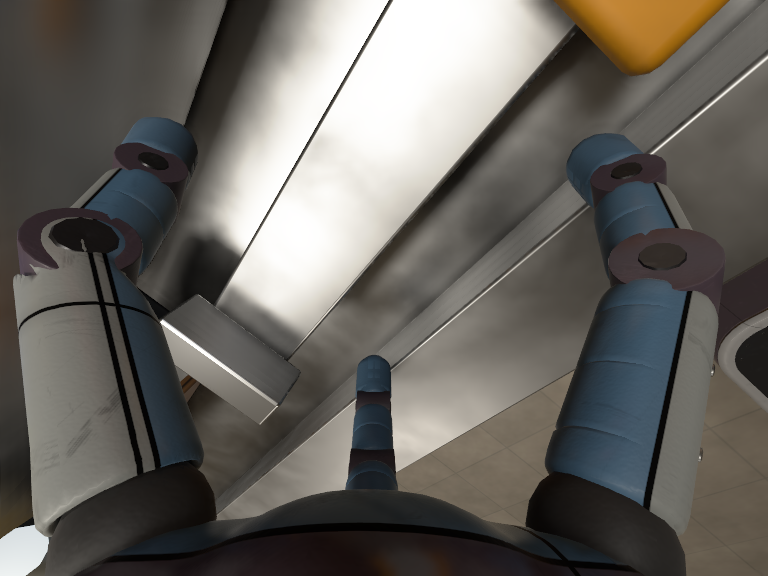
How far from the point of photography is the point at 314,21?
0.15 metres

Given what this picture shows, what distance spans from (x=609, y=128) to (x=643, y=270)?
0.11 metres

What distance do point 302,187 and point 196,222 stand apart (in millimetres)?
120

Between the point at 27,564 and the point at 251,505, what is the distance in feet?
0.64

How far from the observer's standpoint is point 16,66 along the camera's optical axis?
0.343ft

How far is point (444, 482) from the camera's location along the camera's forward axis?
160.6cm

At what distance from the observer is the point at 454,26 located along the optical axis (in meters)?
0.10

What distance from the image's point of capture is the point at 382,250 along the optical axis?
0.14 m

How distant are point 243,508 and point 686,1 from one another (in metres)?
0.39

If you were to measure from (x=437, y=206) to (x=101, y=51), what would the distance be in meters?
0.15

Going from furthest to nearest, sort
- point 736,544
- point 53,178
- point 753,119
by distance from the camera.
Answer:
point 736,544, point 53,178, point 753,119

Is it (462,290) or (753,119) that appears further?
(462,290)

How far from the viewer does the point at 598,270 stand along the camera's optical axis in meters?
0.14

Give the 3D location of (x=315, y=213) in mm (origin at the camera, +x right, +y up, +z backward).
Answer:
(-29, 31, -142)

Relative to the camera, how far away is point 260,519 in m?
0.03

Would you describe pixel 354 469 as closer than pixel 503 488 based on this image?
Yes

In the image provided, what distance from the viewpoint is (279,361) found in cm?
18.2

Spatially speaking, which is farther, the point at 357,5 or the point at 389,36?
the point at 357,5

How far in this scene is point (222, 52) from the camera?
6.64 inches

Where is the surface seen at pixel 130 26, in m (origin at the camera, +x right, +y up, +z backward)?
(-0.093, 0.096, -0.125)

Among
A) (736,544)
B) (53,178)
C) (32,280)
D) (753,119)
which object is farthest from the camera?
(736,544)

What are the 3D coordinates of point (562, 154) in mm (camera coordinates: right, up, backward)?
(81, 61, -154)
